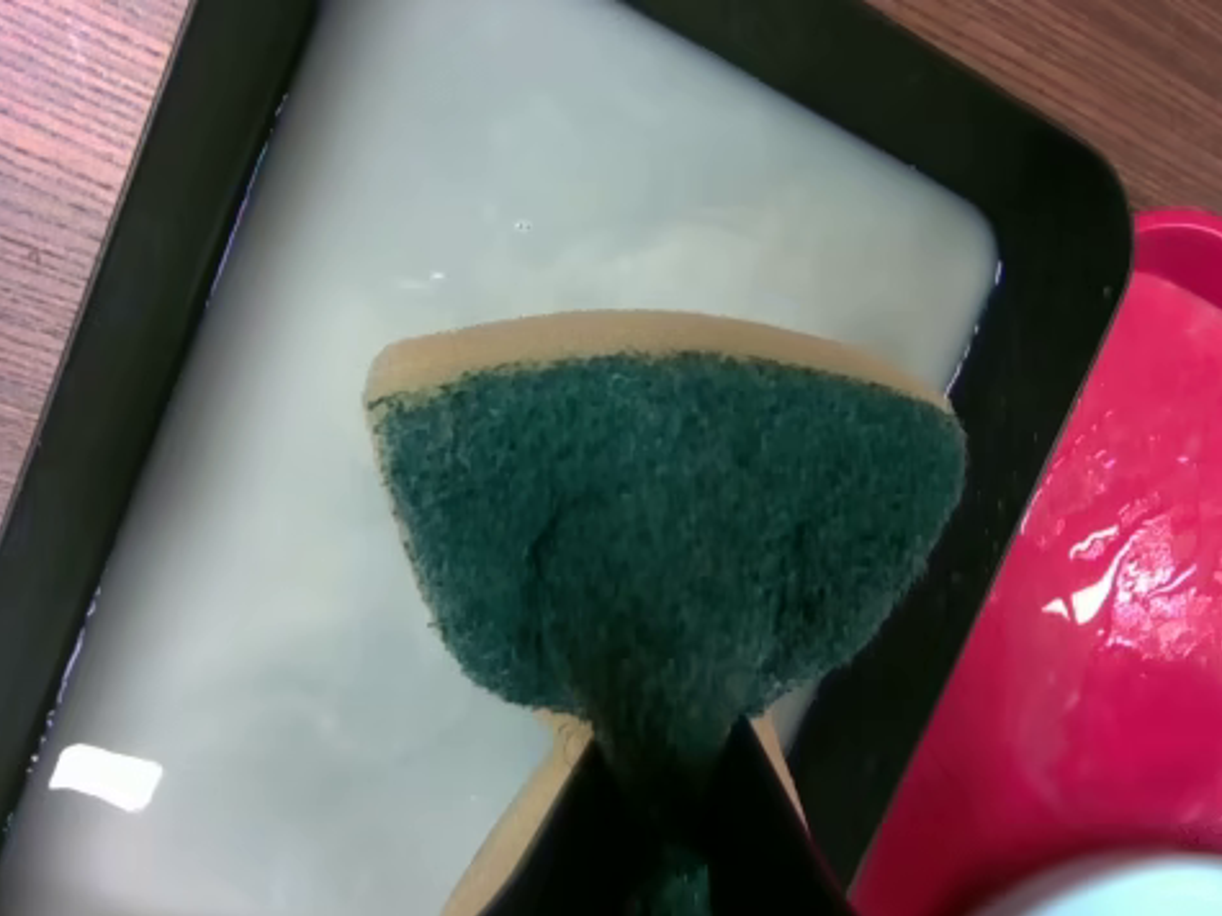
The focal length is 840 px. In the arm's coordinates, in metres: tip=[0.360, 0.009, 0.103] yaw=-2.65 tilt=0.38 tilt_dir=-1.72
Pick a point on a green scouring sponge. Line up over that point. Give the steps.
Green scouring sponge: at (672, 477)
Where the gripper would land: (563, 532)
Error right in the image ≈ -0.004 m
Error up in the image ≈ 0.036 m
Image right, in the arm's axes = (cos(yaw), sin(yaw)) = (cos(-2.65), sin(-2.65)) = (-0.882, -0.472)
Image up, in the arm's axes = (-sin(yaw), cos(yaw)) = (0.472, -0.882)
Move = error right × image right + error up × image up = -0.004 × (-0.882, -0.472) + 0.036 × (0.472, -0.882) = (0.021, -0.030) m
Target = tip + move = (0.360, 0.009) + (0.021, -0.030) = (0.381, -0.021) m
Length of the move = √(0.021² + (-0.030)²) = 0.037 m
Lined up already (within 0.02 m)? 0.037 ≥ 0.02, so no
